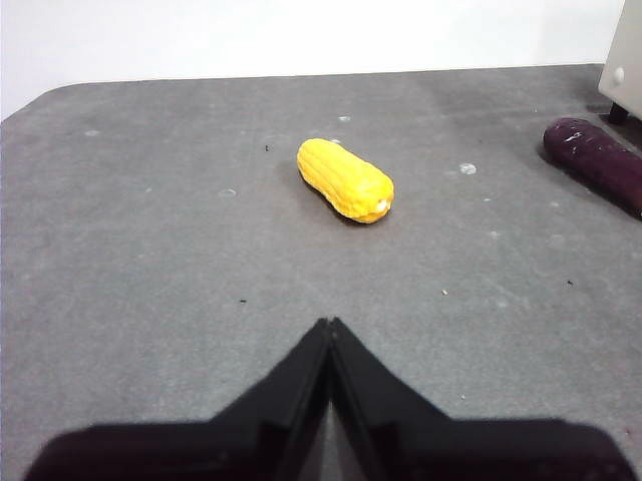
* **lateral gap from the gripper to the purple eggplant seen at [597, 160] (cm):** right: 23.1
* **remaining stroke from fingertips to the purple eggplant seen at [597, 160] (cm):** 29.0
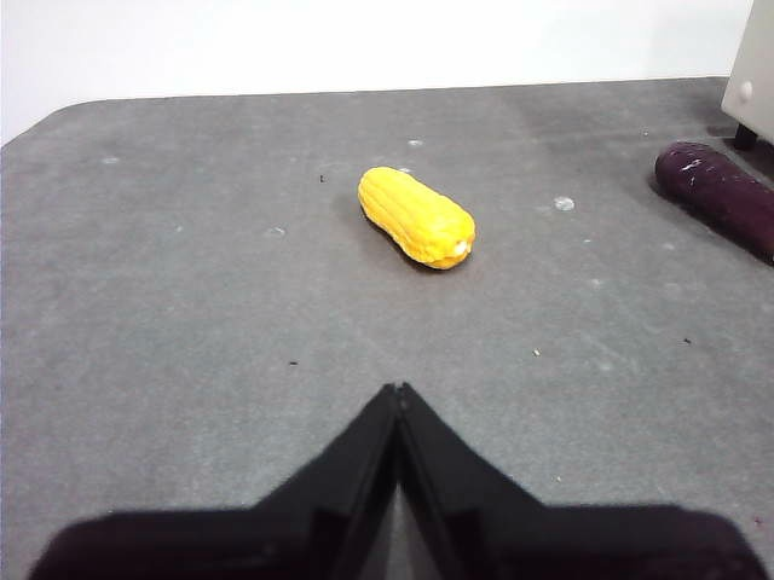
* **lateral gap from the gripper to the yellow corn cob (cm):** right: 1.2
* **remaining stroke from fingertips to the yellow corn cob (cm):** 24.8
